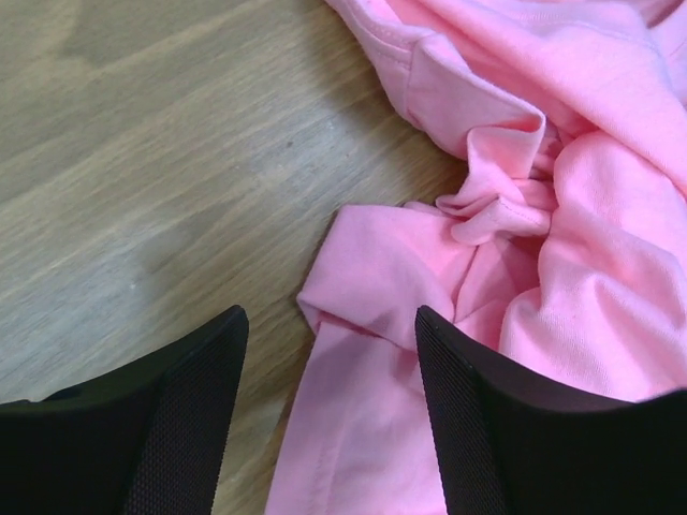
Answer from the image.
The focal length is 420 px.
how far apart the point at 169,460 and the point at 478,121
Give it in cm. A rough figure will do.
About 13 centimeters apart.
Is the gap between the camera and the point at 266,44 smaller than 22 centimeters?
Yep
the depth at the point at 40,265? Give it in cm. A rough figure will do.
That's 14 centimeters.
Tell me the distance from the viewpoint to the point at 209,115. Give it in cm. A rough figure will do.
It's 15 centimeters away.
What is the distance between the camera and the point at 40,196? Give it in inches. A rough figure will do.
Roughly 6 inches.
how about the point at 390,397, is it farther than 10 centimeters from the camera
Yep
